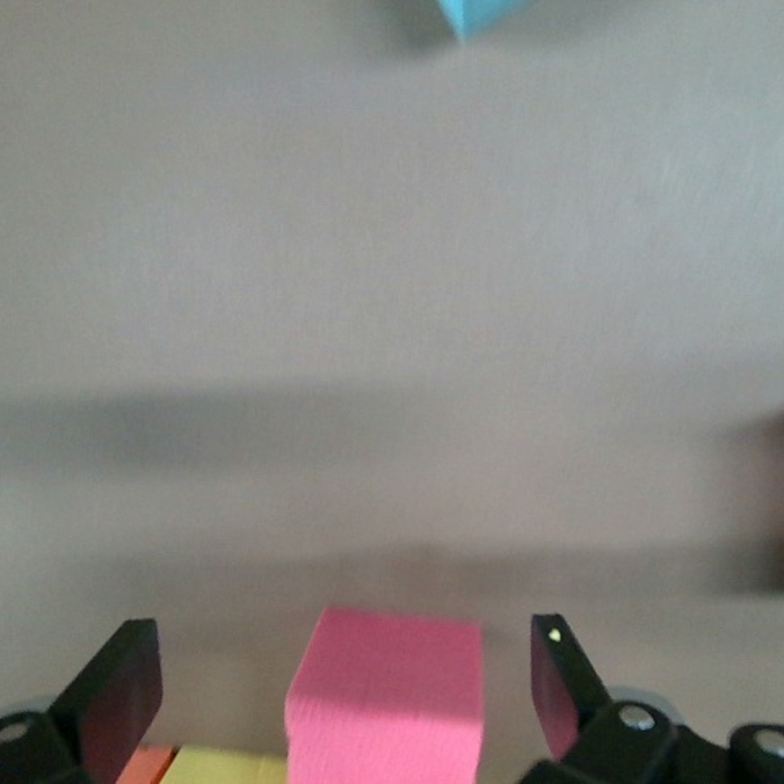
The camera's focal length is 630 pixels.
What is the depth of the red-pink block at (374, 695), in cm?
19.6
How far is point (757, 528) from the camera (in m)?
0.221
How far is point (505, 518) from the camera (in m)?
0.232
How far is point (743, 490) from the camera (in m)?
0.220
